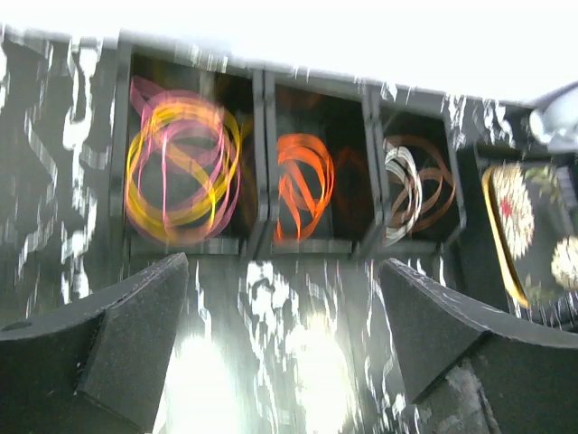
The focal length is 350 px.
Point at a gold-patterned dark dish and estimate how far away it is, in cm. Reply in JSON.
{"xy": [533, 230], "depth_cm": 52.3}
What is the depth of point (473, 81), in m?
0.539
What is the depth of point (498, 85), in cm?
56.3
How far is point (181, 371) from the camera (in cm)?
31.3
